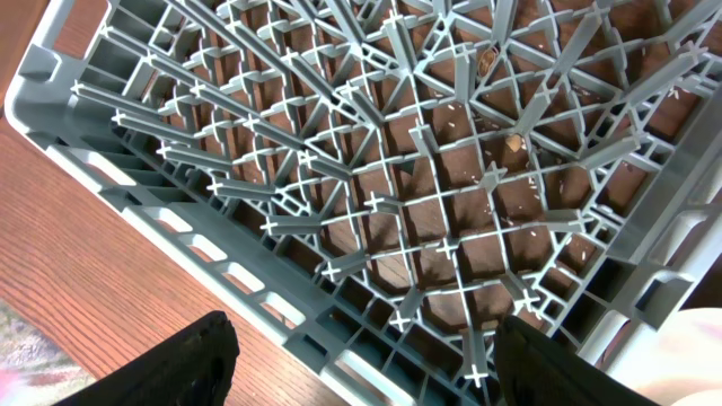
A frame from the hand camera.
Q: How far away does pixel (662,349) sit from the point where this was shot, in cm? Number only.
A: 26.3
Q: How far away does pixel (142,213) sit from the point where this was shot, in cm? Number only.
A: 27.8
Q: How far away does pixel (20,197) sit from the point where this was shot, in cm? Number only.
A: 43.9
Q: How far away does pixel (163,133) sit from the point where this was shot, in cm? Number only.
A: 34.3
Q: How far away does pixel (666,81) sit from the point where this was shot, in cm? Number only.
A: 21.9
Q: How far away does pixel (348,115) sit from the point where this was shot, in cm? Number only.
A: 32.5
